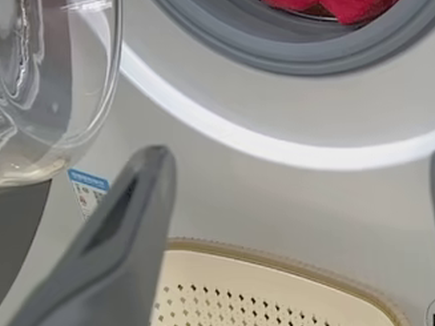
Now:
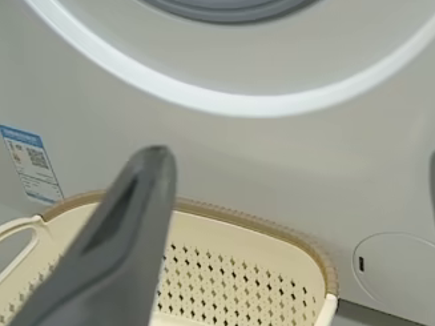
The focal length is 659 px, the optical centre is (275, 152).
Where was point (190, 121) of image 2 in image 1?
[263, 172]
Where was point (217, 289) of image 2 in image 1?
out of view
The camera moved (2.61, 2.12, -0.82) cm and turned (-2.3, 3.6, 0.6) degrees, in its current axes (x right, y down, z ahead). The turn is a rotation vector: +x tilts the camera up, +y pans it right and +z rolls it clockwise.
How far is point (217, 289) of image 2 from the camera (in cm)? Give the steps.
Same point in image 1: out of view, so can't triangulate
Estimated depth: about 61.1 cm
